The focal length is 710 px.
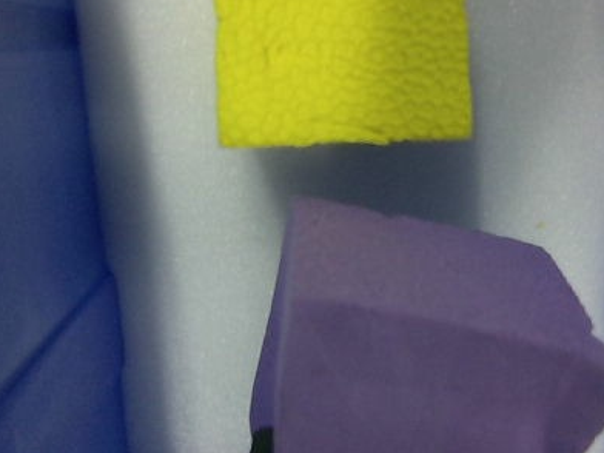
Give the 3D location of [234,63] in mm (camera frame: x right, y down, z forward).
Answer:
(-15, -36, 157)

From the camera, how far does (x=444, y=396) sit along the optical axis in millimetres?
125

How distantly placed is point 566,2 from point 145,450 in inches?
7.97

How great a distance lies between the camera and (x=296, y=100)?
15.9 cm

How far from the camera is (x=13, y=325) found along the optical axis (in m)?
0.173

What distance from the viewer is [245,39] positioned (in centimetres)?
15.6

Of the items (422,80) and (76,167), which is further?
(76,167)

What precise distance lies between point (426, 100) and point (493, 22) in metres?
0.072

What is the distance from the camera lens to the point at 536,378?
0.405 ft

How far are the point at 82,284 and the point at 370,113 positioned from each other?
106 millimetres

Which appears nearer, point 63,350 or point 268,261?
point 63,350

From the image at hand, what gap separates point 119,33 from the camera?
8.46 inches

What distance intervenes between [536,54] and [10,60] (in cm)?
15.0

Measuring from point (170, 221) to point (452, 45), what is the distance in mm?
112

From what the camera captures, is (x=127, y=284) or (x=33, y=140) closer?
(x=33, y=140)

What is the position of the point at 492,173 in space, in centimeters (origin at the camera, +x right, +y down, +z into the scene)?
(6.2, -1.7, 22.8)

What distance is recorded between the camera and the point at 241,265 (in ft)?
0.769

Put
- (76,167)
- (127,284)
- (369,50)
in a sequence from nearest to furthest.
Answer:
(369,50), (76,167), (127,284)

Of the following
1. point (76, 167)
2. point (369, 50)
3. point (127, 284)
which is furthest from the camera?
point (127, 284)

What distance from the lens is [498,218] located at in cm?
23.2

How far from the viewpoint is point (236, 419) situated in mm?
249

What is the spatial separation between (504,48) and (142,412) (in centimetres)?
16.9

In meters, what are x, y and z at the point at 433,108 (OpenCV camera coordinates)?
(0.030, -0.027, 0.160)
